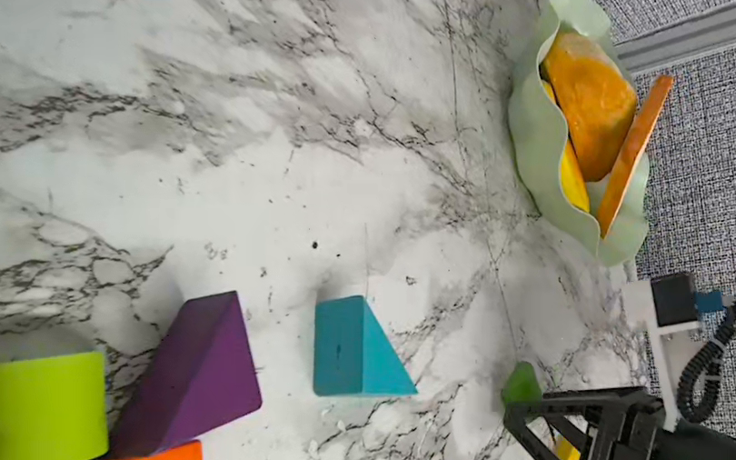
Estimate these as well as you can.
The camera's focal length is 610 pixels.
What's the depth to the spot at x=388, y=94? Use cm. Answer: about 36.3 cm
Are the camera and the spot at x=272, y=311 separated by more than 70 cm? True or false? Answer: false
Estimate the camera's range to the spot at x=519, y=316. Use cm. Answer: about 44.3 cm
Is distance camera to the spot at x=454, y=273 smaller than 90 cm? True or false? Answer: true
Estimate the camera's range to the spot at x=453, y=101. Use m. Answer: about 0.415 m
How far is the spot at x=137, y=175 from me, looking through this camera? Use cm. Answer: about 24.7 cm
